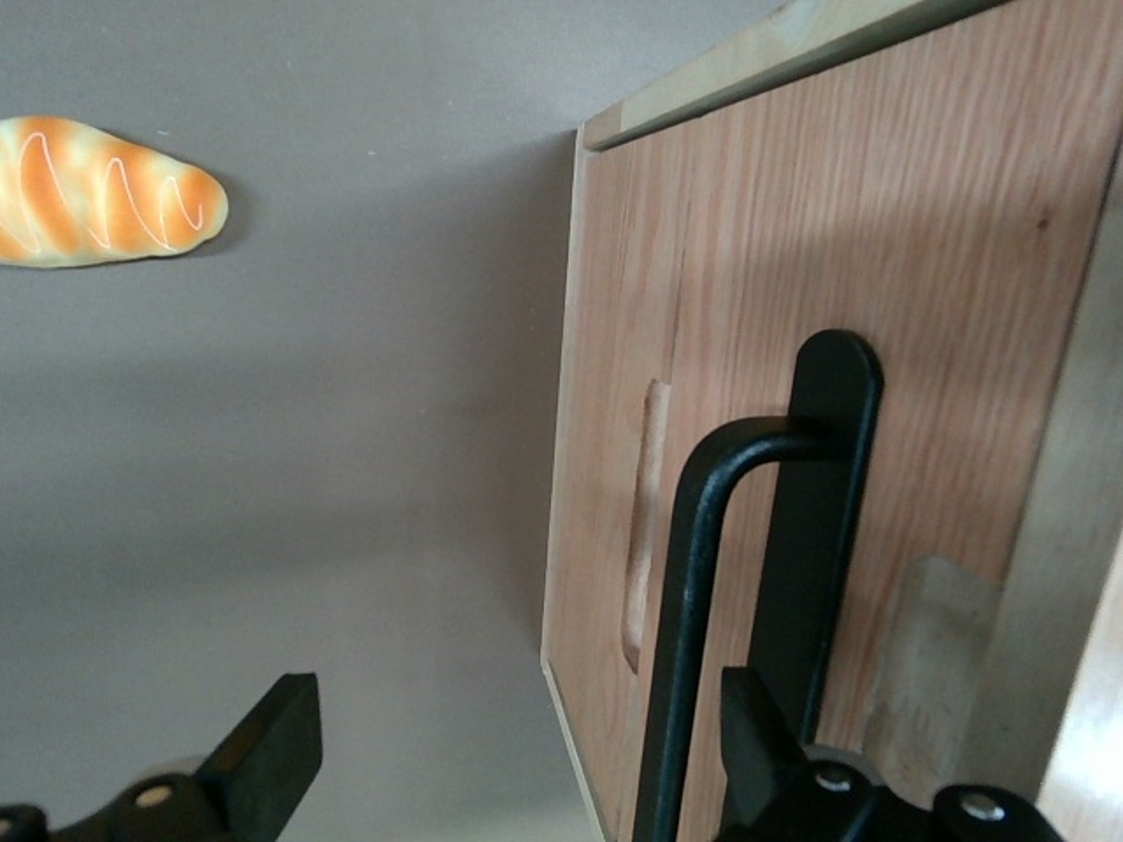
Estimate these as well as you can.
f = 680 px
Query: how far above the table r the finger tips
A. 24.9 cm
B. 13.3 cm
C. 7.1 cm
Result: A.
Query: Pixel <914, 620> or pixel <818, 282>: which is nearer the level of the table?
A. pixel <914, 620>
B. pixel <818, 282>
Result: B.
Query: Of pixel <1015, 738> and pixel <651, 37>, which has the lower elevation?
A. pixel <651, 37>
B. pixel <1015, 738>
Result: A.
